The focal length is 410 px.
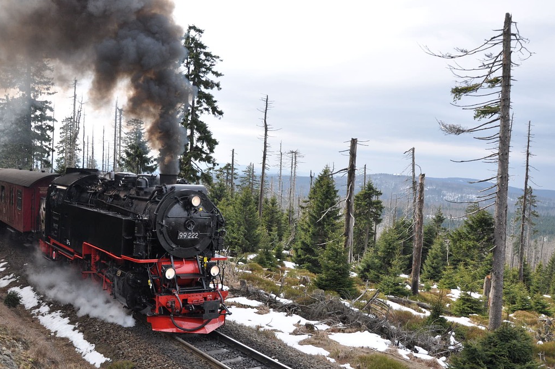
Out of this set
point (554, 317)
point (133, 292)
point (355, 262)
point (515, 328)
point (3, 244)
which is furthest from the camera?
point (355, 262)

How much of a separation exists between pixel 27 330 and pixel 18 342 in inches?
78.1

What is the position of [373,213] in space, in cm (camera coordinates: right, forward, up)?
(762, 3309, -232)

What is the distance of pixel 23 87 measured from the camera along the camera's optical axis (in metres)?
41.7

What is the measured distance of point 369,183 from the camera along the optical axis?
3228 cm

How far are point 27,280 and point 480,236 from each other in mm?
15632

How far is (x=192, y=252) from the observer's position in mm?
9995

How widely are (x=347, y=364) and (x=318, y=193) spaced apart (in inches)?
600

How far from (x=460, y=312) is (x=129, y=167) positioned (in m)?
24.4

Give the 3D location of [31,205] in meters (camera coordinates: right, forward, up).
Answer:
(-9.75, 16.25, -0.85)

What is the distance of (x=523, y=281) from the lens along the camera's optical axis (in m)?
30.5

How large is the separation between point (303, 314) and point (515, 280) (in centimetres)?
2317

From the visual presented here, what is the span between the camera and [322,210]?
74.1 feet

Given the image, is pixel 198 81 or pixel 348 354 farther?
pixel 198 81

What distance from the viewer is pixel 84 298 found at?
12.0m

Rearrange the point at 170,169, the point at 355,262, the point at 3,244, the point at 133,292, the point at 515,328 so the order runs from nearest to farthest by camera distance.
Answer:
the point at 515,328 < the point at 133,292 < the point at 170,169 < the point at 3,244 < the point at 355,262

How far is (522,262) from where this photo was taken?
29.5 metres

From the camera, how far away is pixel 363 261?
23.6m

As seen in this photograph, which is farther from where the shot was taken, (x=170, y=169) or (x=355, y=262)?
(x=355, y=262)

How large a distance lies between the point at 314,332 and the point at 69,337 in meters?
6.15

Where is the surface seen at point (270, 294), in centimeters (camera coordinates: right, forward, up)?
(-24, 1344, -362)

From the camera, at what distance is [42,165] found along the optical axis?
46451 mm

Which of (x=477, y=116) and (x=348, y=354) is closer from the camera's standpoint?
(x=348, y=354)
